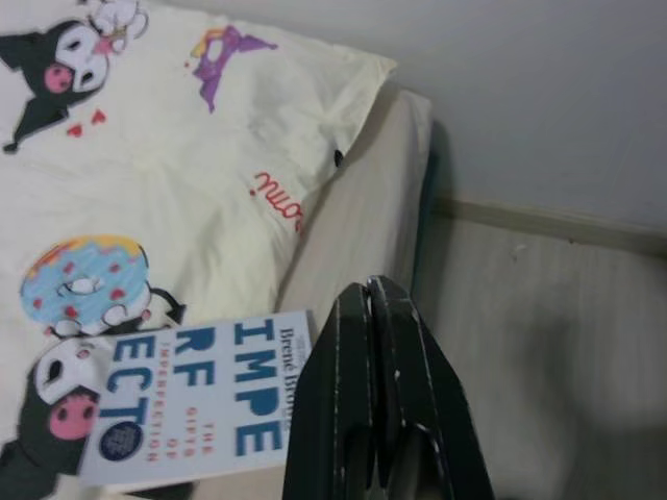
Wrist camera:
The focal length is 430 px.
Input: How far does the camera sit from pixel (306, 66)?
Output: Approximately 21.6 inches.
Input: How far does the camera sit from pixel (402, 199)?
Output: Approximately 21.7 inches.
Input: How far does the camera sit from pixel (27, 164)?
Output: Approximately 21.3 inches.
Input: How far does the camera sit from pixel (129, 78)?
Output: Approximately 22.7 inches.
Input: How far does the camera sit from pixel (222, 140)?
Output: Approximately 20.3 inches.
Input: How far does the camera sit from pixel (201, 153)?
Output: Approximately 20.3 inches.
